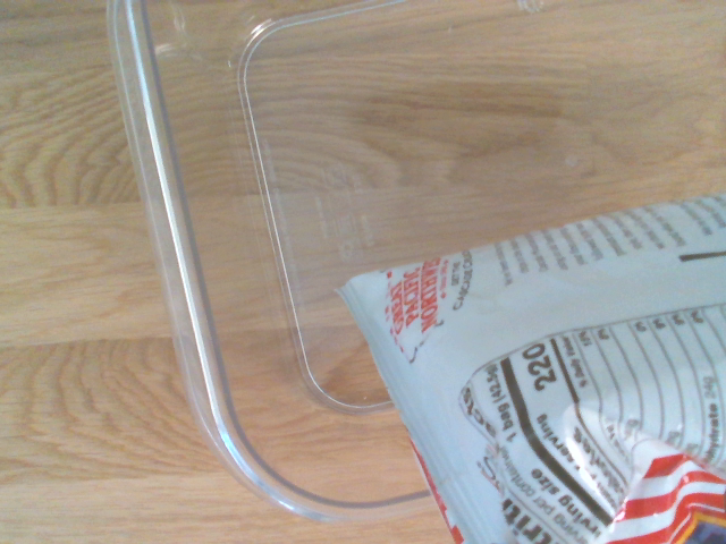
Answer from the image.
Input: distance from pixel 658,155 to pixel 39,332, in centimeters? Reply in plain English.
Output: The actual distance between pixel 658,155 and pixel 39,332 is close to 24.0 cm.
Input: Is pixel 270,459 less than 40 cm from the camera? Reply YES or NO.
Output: YES
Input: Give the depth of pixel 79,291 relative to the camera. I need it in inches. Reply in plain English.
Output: Pixel 79,291 appears at a camera distance of 10.1 in.
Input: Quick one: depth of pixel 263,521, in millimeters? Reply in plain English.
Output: Pixel 263,521 appears at a camera distance of 253 mm.
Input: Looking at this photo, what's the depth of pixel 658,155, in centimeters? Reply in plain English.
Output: The depth of pixel 658,155 is 26.3 cm.
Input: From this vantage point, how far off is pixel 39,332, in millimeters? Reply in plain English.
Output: Pixel 39,332 has a depth from the camera of 254 mm.
